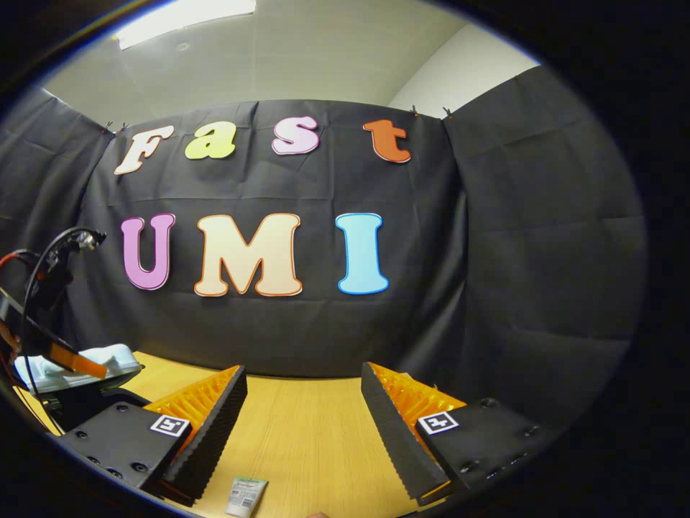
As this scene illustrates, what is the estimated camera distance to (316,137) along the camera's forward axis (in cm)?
82.8

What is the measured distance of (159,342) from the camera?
604 mm

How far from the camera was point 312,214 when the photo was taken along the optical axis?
782 millimetres

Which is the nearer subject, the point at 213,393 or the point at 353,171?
the point at 213,393

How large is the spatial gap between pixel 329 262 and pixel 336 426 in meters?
0.57

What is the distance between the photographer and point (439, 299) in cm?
85.4

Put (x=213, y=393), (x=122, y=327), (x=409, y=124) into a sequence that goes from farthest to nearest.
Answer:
(x=409, y=124), (x=122, y=327), (x=213, y=393)

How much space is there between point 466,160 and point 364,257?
0.74 m

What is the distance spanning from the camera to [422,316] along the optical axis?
2.741 feet

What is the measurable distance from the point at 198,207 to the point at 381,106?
1.03 meters

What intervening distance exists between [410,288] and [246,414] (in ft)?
2.31

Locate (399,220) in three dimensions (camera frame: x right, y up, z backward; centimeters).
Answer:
(21.1, 16.3, -83.8)

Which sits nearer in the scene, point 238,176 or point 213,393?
point 213,393

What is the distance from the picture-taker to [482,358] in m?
0.74

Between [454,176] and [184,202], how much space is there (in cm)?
115.1

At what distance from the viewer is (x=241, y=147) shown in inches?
29.90

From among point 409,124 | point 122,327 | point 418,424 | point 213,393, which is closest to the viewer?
point 418,424

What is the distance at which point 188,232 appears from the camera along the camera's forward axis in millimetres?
658

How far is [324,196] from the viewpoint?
79.9 cm

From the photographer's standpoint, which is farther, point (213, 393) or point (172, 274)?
point (172, 274)

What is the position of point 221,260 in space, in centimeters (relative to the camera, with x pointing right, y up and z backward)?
(-40.9, -0.2, -67.8)

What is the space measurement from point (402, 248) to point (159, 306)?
927 millimetres

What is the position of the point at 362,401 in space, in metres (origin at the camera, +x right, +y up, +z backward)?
(0.072, -0.466, -0.550)
